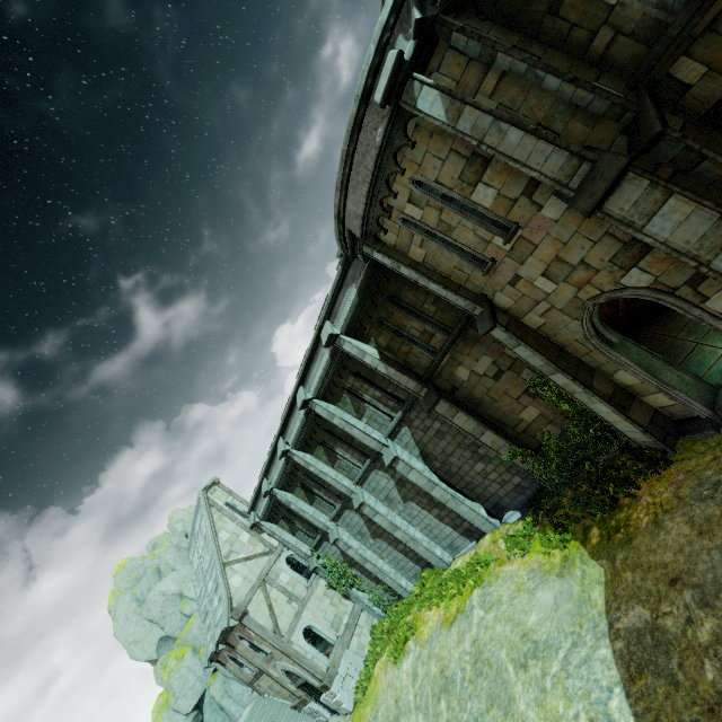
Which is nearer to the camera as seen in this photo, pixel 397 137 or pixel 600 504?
pixel 397 137

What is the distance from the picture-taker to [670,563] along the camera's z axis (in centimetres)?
732

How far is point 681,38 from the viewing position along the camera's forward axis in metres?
5.29

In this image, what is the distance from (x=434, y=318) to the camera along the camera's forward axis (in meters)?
12.4

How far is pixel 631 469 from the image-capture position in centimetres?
950

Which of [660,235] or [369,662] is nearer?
[660,235]

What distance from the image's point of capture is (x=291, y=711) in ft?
69.9

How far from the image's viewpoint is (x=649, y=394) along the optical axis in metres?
8.87

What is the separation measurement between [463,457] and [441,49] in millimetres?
12388

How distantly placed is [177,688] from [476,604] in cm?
2798

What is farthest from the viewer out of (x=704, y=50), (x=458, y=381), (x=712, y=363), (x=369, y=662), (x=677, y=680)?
(x=369, y=662)

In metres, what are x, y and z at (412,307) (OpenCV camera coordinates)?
(1.77, -1.85, 12.45)

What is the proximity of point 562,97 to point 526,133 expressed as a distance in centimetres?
85

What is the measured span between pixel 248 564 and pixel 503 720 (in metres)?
16.1

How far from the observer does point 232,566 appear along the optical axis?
20406mm

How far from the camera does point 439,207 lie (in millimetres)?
8281

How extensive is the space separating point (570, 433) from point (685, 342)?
420 cm

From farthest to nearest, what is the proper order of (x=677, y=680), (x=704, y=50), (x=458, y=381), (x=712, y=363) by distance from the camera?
(x=458, y=381)
(x=712, y=363)
(x=677, y=680)
(x=704, y=50)

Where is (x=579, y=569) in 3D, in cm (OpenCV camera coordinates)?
(574, 547, 949)

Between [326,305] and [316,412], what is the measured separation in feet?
16.5

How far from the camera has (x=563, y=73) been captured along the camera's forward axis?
6.21m

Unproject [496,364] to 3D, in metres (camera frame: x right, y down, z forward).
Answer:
(4.54, 0.13, 12.06)

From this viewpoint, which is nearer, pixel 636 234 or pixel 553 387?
pixel 636 234
